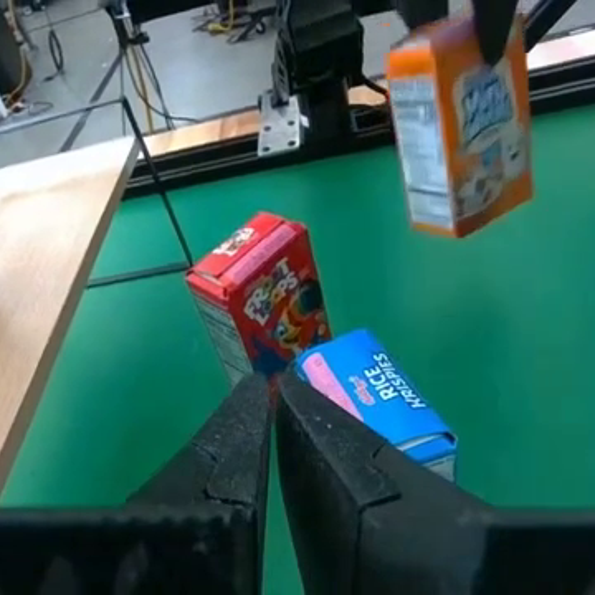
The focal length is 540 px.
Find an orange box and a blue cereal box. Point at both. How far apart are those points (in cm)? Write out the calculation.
Orange box: pixel (458, 99), depth ≈ 31.3 cm
Blue cereal box: pixel (347, 369), depth ≈ 24.1 cm
Difference in the image plane ≈ 17.1 cm
Depth difference = 31.3 - 24.1 = 7.2 cm
Straight-line distance = √(difference in the image plane² + depth difference²) = √(17.1² + 7.2²) = 18.6 cm
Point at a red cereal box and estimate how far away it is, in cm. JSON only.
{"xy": [253, 281], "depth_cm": 31.7}
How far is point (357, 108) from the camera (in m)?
0.624
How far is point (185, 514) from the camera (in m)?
0.035
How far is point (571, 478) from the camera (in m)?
0.299
